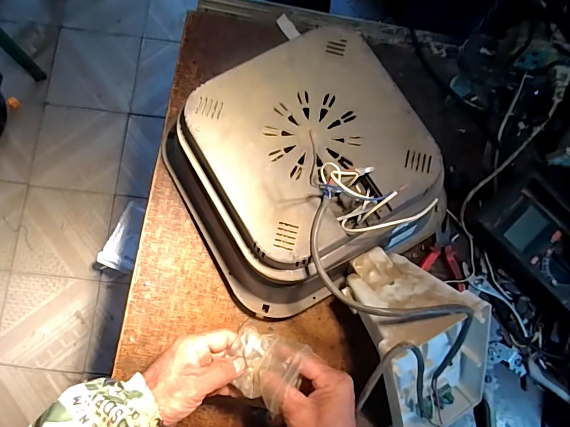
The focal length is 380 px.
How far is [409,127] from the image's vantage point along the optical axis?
418mm

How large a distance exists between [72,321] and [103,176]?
0.48 metres

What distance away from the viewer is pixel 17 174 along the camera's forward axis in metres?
1.24

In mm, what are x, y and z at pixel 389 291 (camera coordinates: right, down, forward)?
(114, 86, 417)

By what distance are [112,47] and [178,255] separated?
115.6 cm

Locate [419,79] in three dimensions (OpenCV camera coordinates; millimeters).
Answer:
(202, -202, 582)

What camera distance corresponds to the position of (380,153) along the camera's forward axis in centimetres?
41.3

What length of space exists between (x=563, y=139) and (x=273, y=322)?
499mm

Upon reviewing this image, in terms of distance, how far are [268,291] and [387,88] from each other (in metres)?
0.28

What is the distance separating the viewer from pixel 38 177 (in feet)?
4.08

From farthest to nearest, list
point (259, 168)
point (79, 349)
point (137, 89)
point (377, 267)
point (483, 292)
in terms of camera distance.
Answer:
point (137, 89) → point (79, 349) → point (483, 292) → point (377, 267) → point (259, 168)

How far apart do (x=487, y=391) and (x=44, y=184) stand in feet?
4.37

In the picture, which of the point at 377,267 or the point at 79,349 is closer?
the point at 377,267

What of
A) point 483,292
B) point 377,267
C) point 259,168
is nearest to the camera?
point 259,168

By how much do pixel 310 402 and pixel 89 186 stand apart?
1171 millimetres

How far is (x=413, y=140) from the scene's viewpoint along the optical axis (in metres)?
0.42

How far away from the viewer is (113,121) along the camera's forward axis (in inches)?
52.25

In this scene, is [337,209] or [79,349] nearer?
[337,209]

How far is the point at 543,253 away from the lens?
50.1 centimetres

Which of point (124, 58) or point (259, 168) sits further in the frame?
point (124, 58)

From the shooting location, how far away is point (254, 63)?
1.425ft

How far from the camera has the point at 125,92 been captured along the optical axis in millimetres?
1343

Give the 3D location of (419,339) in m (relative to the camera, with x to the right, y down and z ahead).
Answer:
(0.127, 0.120, 0.359)
